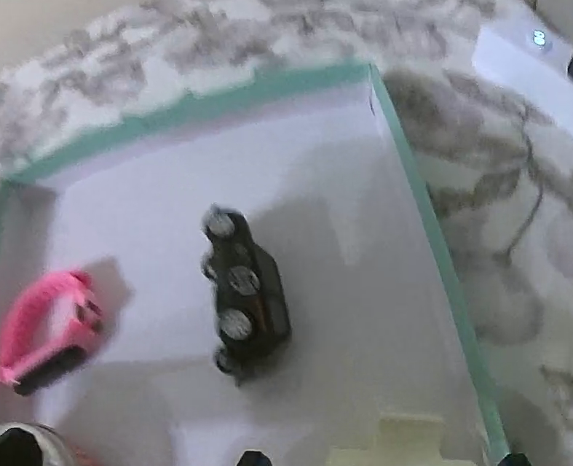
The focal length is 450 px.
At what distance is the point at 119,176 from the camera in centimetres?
25.4

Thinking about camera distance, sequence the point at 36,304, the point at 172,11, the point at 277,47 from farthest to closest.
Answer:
the point at 172,11 > the point at 277,47 > the point at 36,304

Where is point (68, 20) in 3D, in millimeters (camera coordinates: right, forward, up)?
(-238, 399, 236)

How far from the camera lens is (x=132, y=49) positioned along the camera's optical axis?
34.1 centimetres

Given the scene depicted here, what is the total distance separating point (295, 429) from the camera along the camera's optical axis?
0.16 m

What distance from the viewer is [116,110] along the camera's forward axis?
29.7 cm

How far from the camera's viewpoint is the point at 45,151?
0.29 meters

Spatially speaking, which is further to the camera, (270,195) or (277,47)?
(277,47)

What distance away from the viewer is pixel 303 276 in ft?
0.65

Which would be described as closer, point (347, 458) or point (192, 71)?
point (347, 458)

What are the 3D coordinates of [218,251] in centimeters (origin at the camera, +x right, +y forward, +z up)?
(-2.7, 17.6, -0.6)

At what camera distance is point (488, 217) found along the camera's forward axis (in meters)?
0.20

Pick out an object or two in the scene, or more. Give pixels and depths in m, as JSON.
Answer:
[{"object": "white box", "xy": [562, 84], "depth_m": 0.214}, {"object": "black toy car", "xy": [249, 295], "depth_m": 0.164}, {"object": "green-rimmed white tray", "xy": [348, 217], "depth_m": 0.209}, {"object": "pink wristband", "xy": [45, 332], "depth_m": 0.210}]

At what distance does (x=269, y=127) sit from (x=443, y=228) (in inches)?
4.39

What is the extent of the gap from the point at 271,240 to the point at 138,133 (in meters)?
0.11

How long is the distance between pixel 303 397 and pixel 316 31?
25.1 centimetres

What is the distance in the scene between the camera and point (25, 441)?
0.11m

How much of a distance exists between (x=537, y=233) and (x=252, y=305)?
0.454ft
